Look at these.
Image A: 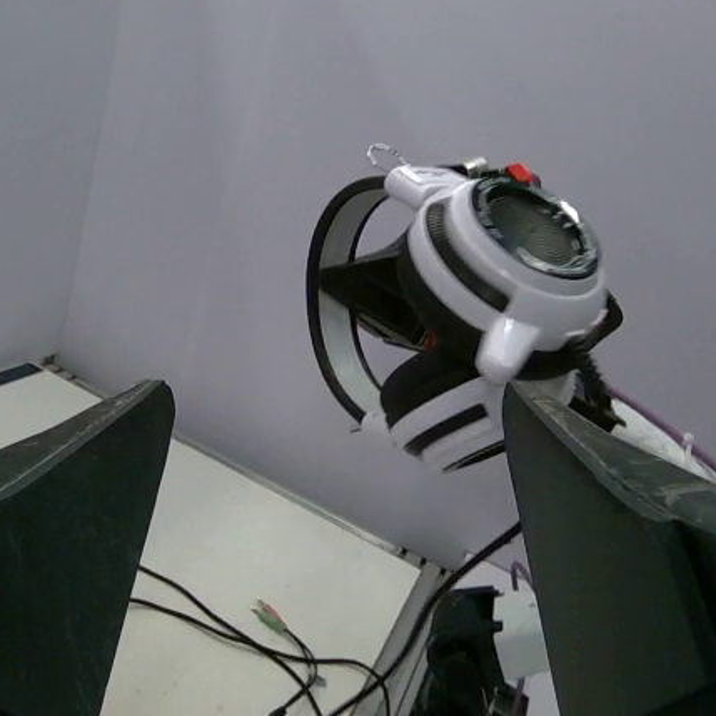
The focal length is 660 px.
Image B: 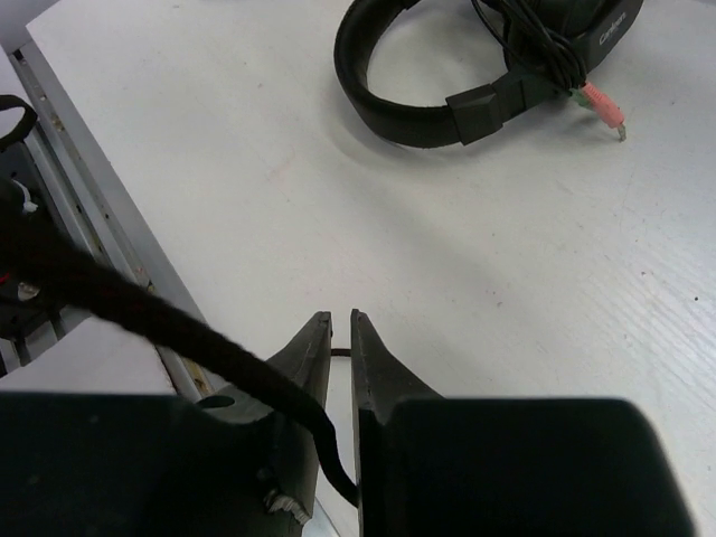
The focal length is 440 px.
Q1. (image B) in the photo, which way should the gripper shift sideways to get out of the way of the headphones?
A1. left

